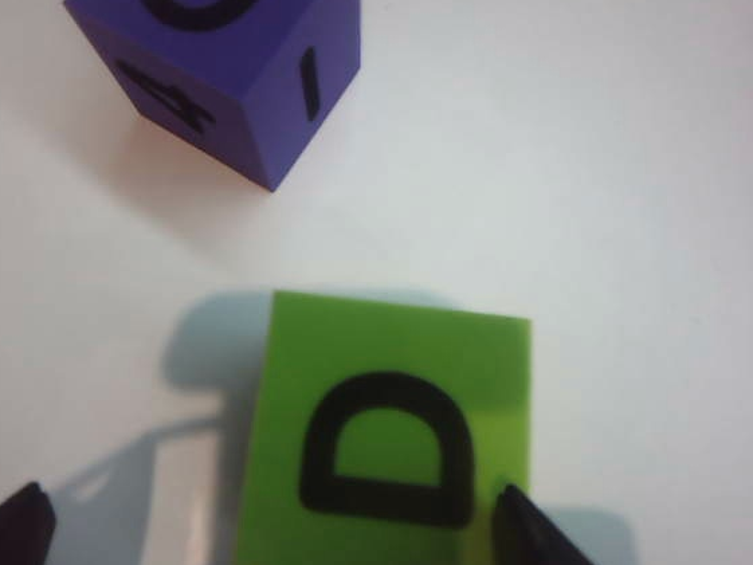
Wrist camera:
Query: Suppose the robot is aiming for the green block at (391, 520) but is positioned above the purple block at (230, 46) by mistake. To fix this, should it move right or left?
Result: Right
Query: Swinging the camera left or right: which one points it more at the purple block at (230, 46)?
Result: Left
